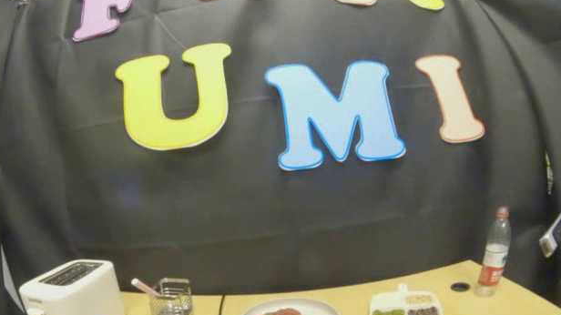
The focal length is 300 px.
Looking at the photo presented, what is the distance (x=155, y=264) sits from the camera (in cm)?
72.3

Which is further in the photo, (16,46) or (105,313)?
(16,46)

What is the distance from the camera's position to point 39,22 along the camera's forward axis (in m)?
0.765

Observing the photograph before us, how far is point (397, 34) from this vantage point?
841mm

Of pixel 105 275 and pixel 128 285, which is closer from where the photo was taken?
pixel 105 275

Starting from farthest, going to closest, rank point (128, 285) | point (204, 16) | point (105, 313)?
point (204, 16)
point (128, 285)
point (105, 313)

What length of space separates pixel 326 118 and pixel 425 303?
0.591 meters

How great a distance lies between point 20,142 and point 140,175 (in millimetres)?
499

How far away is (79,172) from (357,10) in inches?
42.10

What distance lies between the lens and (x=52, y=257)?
67.5cm

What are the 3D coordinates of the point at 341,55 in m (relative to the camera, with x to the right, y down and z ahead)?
(0.201, -0.341, 0.818)

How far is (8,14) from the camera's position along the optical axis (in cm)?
73.4

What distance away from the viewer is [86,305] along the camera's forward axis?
39.7cm

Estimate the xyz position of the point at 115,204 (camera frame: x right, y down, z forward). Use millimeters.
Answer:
(-467, 150, 723)

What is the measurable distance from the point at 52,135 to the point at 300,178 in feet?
2.575

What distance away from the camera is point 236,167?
2.510ft

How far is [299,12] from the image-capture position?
0.814 meters

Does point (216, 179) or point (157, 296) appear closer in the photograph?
point (157, 296)

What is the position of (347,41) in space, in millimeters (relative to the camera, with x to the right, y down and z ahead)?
(228, -400, 822)

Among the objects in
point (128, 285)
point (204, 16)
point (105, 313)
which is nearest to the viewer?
point (105, 313)

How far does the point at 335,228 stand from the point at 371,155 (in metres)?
0.249

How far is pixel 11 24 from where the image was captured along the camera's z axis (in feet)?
2.462

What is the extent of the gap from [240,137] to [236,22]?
0.408 meters
